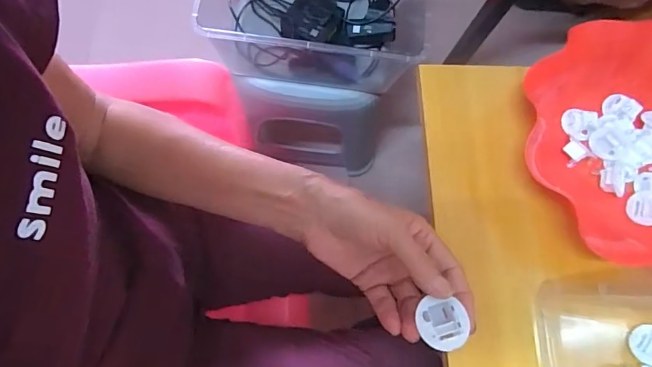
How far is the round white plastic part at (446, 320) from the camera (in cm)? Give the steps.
Edge pixels: (444, 298), (444, 353)
True size ≈ 3.5 cm
Size in pixels = 353 - 298 = 55 px
Focal length ≈ 430 px
Distance = focal length · true size / size in pixels = 430 · 3.5 / 55 = 27.4 cm
